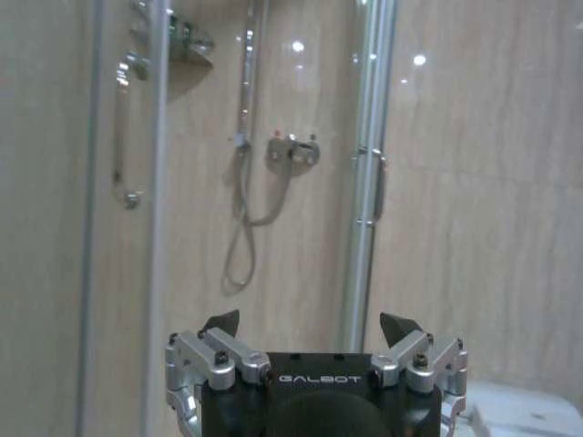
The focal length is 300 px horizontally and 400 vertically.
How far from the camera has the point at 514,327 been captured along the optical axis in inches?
48.66

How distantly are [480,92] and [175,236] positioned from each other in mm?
1346

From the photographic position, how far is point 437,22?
1.202m

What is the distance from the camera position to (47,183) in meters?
0.771

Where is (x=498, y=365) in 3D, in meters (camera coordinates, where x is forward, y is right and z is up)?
(1.242, 0.837, -0.450)

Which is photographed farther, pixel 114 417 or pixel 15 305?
pixel 114 417

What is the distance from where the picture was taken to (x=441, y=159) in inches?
48.53

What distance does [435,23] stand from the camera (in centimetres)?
120.3

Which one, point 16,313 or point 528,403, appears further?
point 528,403

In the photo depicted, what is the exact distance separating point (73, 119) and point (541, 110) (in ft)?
5.469

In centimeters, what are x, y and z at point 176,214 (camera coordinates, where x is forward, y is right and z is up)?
(128.3, -52.1, 2.3)

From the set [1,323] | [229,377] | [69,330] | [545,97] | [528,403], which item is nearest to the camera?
[229,377]

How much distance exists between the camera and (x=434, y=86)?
122.0 cm

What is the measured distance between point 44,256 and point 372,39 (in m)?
0.977

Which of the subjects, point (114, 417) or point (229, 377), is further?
point (114, 417)

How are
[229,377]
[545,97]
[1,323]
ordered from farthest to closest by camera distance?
[545,97] > [1,323] > [229,377]

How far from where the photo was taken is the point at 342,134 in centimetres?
124.7

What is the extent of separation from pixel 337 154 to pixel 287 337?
0.619m

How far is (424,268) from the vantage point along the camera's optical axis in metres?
1.247

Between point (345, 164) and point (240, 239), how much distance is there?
497 mm

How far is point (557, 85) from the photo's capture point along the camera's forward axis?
1199 millimetres

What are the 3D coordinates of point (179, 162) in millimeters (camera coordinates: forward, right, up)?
(1277, -503, 190)

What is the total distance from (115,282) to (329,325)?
0.843 m
